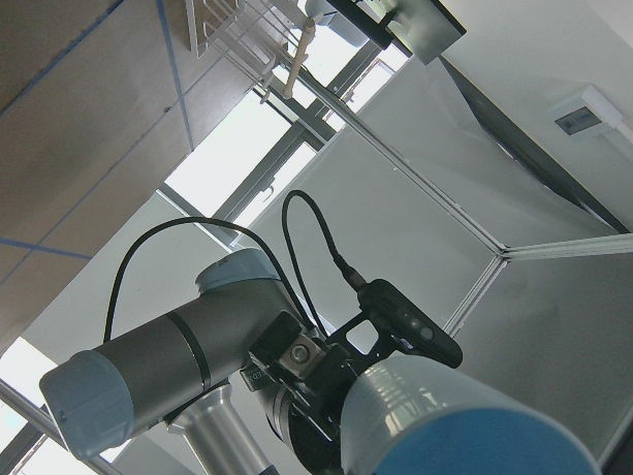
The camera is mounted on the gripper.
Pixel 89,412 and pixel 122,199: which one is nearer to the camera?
pixel 89,412
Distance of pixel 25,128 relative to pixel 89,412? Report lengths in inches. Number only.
15.8
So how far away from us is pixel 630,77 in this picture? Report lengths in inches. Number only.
87.1
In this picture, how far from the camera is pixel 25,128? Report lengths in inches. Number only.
23.0
